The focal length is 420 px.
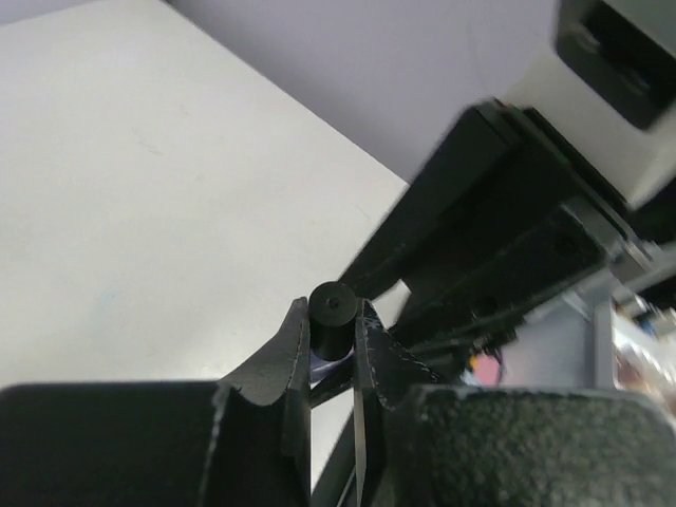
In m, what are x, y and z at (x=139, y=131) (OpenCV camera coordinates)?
(-0.284, -0.182, 0.583)

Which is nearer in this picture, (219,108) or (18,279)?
(18,279)

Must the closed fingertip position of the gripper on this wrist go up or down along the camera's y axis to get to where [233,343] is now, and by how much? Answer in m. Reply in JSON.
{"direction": "down", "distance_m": 0.081}

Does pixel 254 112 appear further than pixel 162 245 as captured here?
Yes

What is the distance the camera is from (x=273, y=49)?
2.533ft

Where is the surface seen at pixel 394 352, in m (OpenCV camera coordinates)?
(0.013, 0.021, 0.096)

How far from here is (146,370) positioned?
1.417 ft

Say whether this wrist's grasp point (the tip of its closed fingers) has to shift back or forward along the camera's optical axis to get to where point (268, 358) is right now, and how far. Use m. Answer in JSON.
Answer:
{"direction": "back", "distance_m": 0.058}

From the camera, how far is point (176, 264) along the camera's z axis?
50.6cm

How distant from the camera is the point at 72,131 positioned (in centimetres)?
53.7

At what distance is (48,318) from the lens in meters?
0.417

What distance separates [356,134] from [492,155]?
714 millimetres

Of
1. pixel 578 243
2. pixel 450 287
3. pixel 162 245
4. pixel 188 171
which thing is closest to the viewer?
pixel 578 243

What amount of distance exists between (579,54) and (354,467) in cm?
46.7

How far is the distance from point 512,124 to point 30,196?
1.750ft

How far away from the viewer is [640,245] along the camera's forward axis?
0.418 ft

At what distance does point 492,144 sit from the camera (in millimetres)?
132

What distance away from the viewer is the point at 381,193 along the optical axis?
73.3cm

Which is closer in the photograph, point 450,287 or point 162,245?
point 450,287

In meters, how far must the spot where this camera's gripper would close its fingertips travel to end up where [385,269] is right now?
0.025

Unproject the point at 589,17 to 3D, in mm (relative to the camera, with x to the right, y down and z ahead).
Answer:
(63, -61, 103)

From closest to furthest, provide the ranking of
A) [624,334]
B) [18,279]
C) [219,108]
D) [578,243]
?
[578,243]
[18,279]
[219,108]
[624,334]

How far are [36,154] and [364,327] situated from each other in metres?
0.561

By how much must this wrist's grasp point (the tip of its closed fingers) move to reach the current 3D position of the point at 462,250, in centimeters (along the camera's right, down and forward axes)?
(5.0, -2.1, 1.5)

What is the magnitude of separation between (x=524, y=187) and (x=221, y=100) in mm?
649

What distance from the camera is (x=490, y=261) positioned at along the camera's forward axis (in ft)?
0.448

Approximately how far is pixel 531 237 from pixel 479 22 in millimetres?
612
